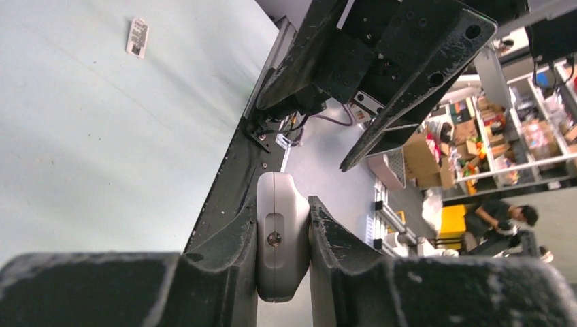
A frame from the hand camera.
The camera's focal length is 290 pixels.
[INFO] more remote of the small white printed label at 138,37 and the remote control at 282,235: The small white printed label.
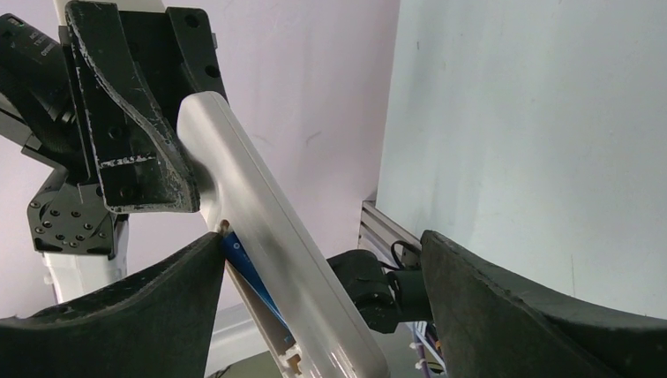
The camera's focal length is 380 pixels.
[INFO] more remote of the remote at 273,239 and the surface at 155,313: The remote at 273,239.
